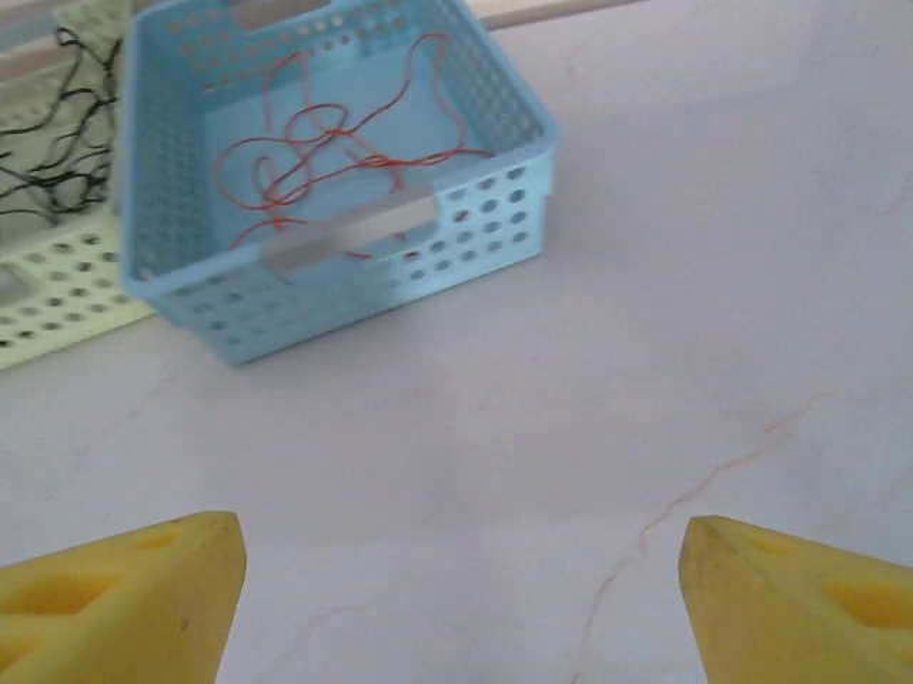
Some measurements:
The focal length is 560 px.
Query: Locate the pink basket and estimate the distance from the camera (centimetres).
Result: I can't answer that: there isn't a pink basket in the photo.
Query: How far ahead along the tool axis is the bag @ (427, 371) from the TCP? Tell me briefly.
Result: This photo doesn't show any bag.
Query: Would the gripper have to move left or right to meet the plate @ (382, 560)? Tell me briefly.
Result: I don't see a plate.
Query: In the left-right direction, how far is the blue basket @ (357, 285) from the fingers? Tell me briefly.
Result: About 5.1 cm to the left.
